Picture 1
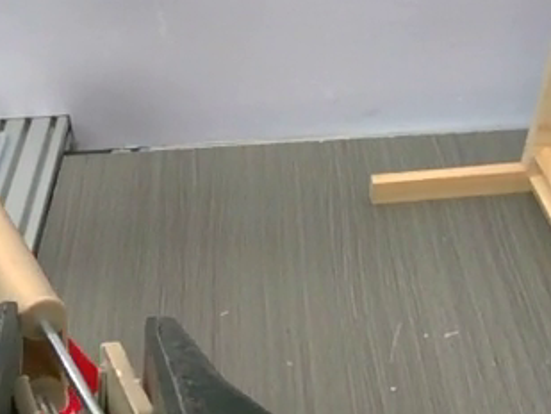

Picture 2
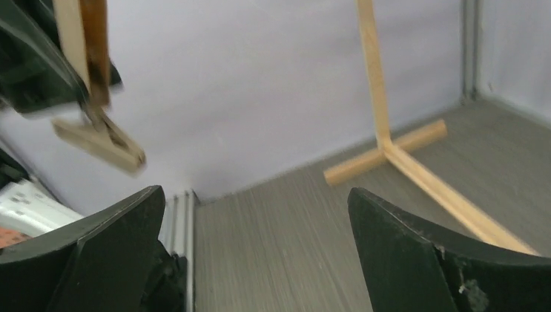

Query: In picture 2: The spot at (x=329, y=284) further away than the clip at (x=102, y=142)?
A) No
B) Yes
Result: B)
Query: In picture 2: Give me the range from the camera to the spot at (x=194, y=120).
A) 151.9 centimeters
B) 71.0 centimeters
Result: B)
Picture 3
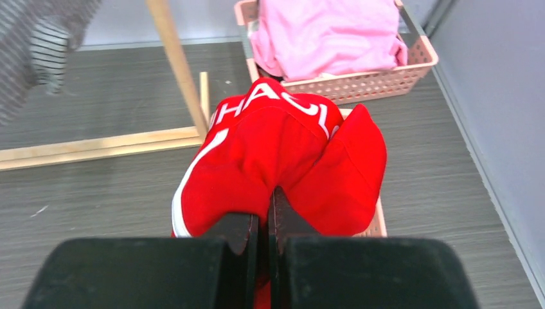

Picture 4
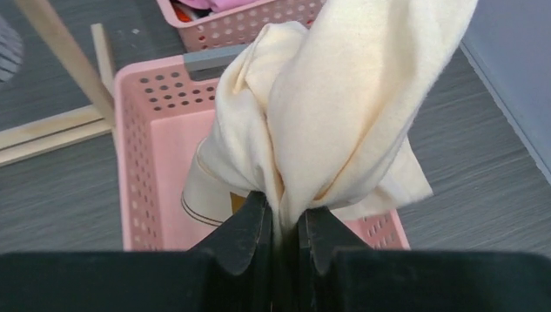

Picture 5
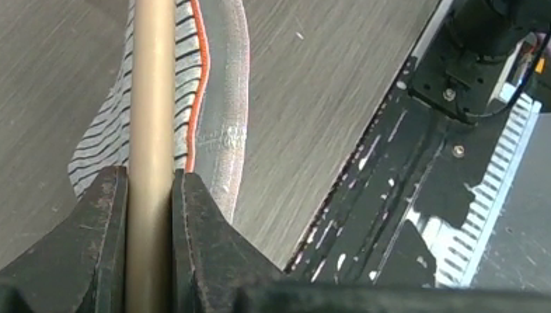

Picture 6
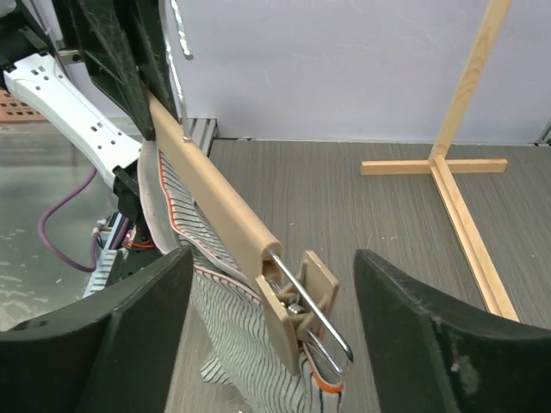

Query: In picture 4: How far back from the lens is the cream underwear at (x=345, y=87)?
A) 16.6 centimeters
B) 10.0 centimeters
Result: B)
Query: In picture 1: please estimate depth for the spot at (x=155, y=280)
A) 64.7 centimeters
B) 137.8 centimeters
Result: A)
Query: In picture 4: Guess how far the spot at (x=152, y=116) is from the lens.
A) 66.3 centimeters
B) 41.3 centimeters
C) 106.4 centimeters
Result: B)
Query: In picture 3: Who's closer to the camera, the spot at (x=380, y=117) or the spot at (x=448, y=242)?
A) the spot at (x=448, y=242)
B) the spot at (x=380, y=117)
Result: A)
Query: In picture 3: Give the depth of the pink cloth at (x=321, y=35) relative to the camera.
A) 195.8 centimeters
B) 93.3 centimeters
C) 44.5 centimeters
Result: C)
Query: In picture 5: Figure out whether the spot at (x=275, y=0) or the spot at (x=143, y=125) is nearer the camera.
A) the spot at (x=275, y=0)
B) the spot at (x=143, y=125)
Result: B)
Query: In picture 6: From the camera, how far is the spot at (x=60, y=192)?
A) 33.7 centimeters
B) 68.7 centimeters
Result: B)
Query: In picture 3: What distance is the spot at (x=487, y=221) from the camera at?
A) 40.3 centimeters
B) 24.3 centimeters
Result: A)
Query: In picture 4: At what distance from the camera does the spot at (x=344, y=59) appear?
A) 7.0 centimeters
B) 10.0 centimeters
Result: B)
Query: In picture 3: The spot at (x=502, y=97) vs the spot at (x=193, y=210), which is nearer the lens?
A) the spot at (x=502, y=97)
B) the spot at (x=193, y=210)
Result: B)
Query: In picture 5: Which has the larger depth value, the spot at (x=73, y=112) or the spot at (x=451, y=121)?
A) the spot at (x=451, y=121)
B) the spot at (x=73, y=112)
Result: A)
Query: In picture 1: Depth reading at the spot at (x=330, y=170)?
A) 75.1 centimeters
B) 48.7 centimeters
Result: A)
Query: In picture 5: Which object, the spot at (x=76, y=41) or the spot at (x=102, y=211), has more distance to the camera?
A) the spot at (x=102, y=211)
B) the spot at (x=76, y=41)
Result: B)
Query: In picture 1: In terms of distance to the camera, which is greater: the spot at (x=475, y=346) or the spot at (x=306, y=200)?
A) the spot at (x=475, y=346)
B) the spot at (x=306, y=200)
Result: B)
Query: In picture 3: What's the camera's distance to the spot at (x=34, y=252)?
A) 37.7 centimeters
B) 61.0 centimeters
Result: A)
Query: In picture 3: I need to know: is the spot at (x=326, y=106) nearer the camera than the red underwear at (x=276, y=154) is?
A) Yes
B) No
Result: B)
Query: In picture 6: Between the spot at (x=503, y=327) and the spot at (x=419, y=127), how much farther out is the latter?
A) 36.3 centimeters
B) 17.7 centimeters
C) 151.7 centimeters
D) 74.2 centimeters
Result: D)
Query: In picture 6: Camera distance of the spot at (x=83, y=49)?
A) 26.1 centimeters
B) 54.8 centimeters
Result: A)
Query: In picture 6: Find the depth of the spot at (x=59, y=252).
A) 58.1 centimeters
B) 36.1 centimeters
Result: A)
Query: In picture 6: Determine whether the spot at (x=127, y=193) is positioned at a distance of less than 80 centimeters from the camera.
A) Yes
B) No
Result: A)
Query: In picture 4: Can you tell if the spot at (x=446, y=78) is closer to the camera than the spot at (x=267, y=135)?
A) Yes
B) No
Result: B)
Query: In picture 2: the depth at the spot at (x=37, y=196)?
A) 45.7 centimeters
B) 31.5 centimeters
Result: A)
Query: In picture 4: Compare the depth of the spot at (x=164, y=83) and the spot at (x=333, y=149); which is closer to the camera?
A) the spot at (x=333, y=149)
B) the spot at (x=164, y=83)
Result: A)
